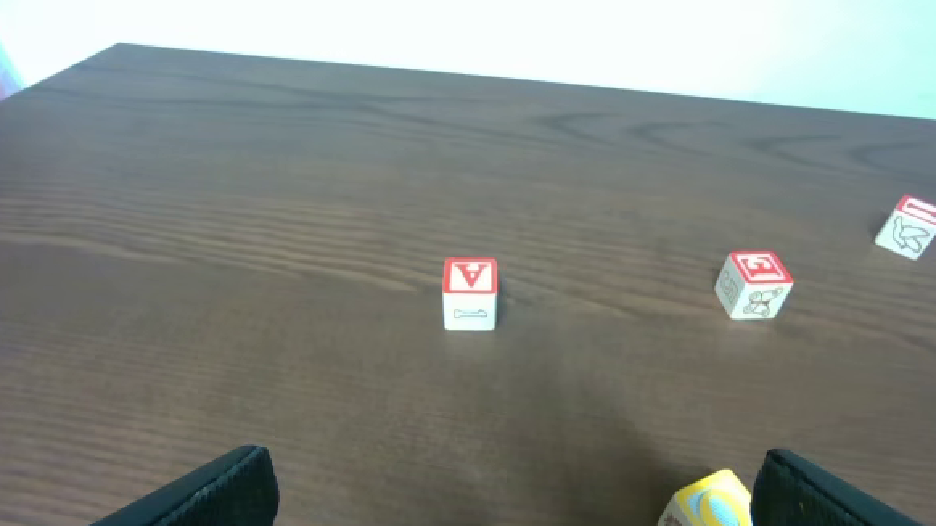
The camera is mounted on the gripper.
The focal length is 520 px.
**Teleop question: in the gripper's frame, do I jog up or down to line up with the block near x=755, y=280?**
For pointing at the block near x=755, y=280, the required vertical shift in the end effector's frame is down.

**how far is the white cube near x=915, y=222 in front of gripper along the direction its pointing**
About 27.9 cm, forward only.

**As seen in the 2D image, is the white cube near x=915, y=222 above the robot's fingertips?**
Yes.

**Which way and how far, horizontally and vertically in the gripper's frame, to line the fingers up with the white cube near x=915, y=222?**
The gripper should go 28.6 cm right and 4.5 cm down.

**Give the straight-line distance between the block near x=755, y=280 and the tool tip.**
26.1 cm from the fingertips.

